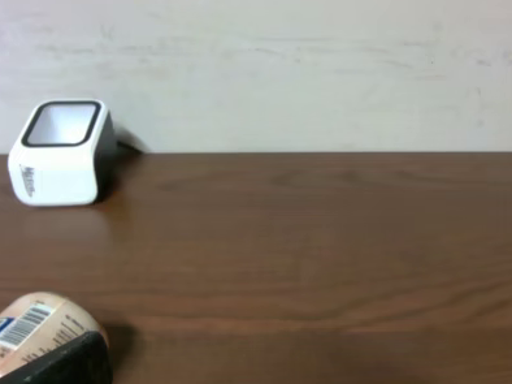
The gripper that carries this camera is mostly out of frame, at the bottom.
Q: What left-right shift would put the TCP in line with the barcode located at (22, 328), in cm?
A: 16.0 cm to the left.
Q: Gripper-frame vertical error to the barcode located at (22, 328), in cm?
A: 7.8 cm down.
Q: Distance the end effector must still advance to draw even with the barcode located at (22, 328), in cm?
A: ~10.7 cm.
